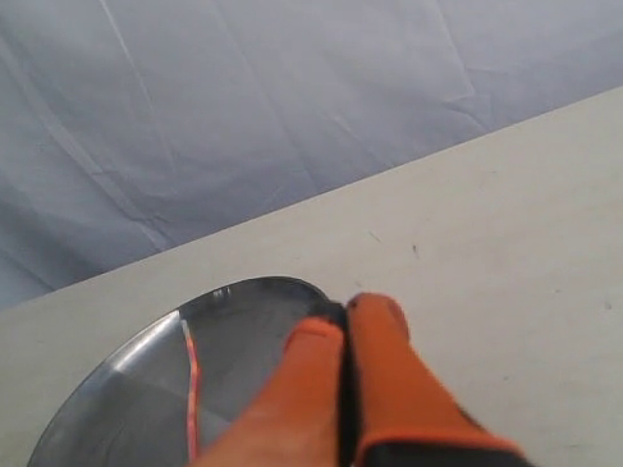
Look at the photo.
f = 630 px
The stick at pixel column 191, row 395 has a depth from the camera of 52 cm.
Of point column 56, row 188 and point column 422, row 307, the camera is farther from point column 56, row 188.
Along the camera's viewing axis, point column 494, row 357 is 41 cm out.
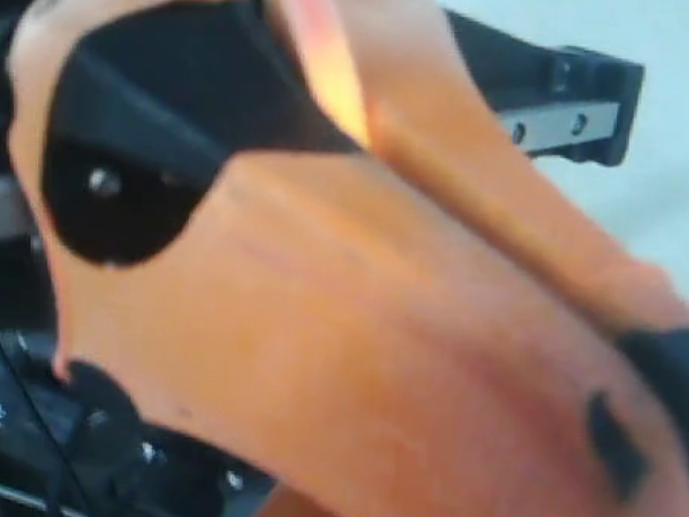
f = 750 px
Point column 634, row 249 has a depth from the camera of 41 cm.
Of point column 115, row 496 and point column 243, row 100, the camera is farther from point column 115, row 496.
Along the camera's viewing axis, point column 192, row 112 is 8 cm out.
